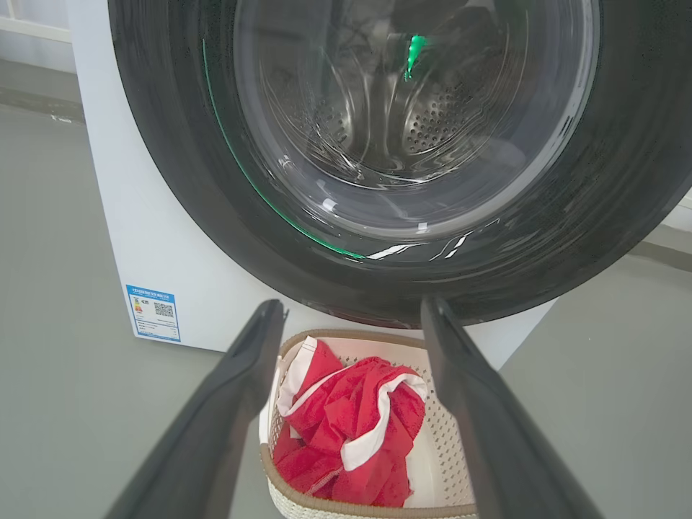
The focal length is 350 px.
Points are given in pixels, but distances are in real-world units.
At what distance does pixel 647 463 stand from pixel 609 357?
27.0cm

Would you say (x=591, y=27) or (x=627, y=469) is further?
(x=627, y=469)

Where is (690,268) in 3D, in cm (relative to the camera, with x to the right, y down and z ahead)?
(138.2, 3.4, 130.5)

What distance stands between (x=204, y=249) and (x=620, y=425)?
84.7cm

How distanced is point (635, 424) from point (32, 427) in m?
1.04

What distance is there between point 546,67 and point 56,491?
691 mm

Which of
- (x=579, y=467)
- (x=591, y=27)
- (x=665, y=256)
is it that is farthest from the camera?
(x=665, y=256)

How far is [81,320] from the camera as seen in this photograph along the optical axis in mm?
533

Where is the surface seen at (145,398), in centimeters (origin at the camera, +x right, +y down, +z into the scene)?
(-27.7, 19.3, 47.0)

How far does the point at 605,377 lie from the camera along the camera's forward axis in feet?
2.49

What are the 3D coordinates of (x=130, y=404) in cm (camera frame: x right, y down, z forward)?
(-29.3, 19.6, 45.9)

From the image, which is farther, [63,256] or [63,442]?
[63,256]

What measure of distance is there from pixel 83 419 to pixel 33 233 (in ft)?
1.32

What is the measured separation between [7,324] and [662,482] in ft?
3.72

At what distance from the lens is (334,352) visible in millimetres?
494

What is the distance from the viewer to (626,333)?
3.022ft

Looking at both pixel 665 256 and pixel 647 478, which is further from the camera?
pixel 665 256

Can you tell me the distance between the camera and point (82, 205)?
0.72m

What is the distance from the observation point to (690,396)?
78.8cm

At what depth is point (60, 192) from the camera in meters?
0.73

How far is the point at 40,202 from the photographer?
2.271ft

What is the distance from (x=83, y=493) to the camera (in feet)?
1.21

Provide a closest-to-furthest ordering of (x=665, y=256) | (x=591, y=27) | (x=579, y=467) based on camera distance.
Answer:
(x=591, y=27), (x=579, y=467), (x=665, y=256)
